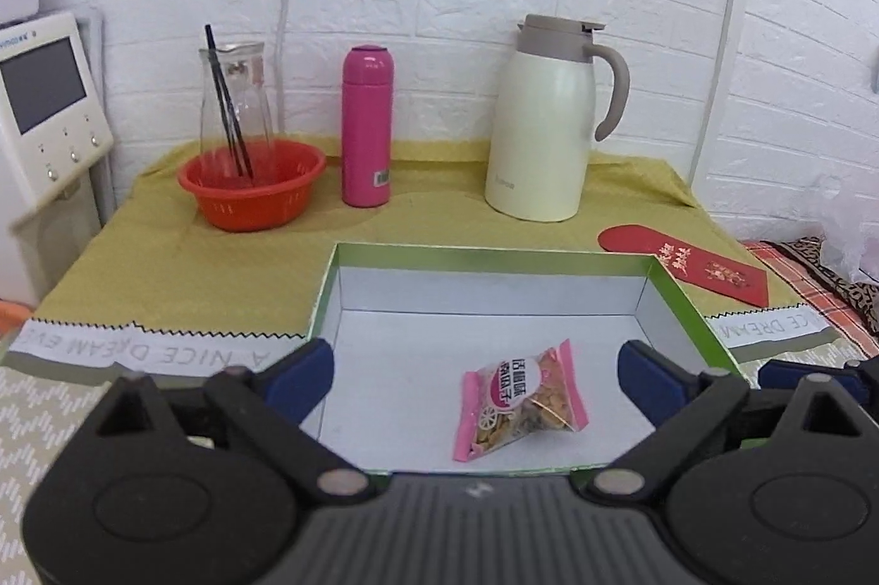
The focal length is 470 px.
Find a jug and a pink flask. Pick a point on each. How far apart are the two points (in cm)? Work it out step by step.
Jug: pixel (544, 119), depth ≈ 54.8 cm
Pink flask: pixel (368, 71), depth ≈ 50.8 cm
Difference across the image ≈ 21.0 cm
Depth difference = 54.8 - 50.8 = 4.0 cm
Distance = √(difference across the image² + depth difference²) = √(21.0² + 4.0²) = 21.4 cm
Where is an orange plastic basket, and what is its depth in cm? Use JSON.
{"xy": [252, 208], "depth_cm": 46.1}
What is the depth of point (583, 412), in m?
0.261
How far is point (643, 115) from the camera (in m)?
0.694
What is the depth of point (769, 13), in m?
0.639
